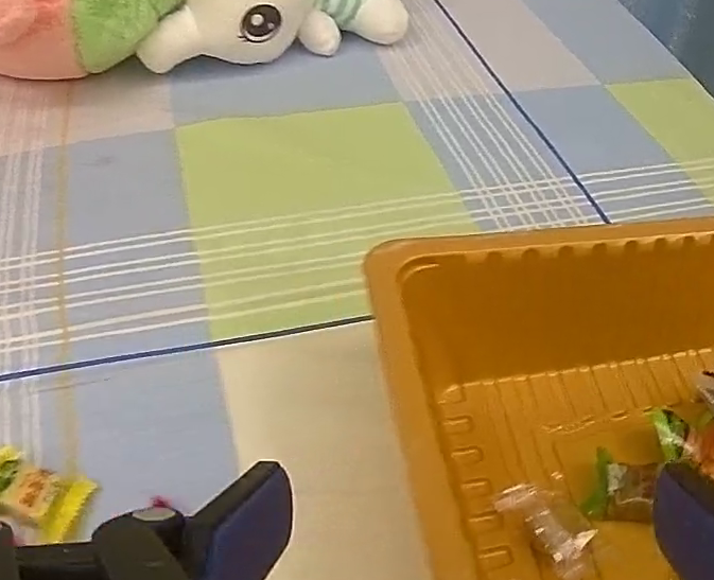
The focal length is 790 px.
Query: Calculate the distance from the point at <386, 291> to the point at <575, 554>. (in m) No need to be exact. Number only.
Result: 0.12
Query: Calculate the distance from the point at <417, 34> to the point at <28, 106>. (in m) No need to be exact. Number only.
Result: 0.29
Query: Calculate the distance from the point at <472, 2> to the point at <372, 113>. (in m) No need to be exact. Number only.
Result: 0.20
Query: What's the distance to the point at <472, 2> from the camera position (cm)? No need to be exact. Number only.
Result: 63
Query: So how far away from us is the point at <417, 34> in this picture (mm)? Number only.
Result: 582
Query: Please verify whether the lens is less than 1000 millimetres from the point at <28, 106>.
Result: Yes.
